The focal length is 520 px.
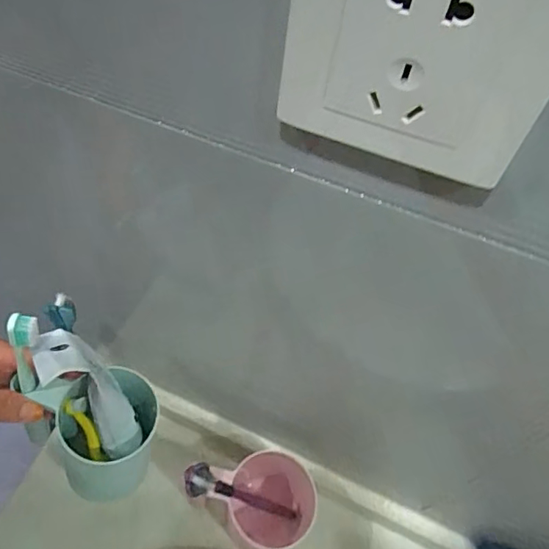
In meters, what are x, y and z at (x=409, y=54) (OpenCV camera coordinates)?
(0.043, -0.070, 0.160)

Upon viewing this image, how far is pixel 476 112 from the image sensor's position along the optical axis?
0.17 meters

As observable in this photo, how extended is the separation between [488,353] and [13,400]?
415 millimetres

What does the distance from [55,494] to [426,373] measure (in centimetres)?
38.7

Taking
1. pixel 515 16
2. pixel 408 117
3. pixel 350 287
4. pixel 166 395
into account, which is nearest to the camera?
pixel 515 16

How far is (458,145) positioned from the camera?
0.595ft

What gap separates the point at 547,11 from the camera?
0.14 m

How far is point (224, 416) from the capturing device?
1.837 feet

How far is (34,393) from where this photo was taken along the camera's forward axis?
400 millimetres

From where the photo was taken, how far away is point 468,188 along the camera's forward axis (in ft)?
0.65

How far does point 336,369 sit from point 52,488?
30.8 centimetres

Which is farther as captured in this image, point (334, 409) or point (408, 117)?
point (334, 409)

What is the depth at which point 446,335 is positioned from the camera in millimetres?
522

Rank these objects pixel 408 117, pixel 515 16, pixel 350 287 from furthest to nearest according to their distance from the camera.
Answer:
pixel 350 287, pixel 408 117, pixel 515 16

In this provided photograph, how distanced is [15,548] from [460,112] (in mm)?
552

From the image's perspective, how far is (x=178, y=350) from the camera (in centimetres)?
54.9

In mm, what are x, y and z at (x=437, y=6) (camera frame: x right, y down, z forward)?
(47, -78, 145)

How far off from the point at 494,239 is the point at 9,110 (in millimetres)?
316

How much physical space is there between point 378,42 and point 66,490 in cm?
53.7

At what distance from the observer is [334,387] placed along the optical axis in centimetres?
55.0

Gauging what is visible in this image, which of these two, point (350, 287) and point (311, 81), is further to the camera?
point (350, 287)

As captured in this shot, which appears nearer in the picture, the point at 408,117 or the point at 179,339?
the point at 408,117

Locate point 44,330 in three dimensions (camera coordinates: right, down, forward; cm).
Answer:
(-16.8, 3.9, 37.7)
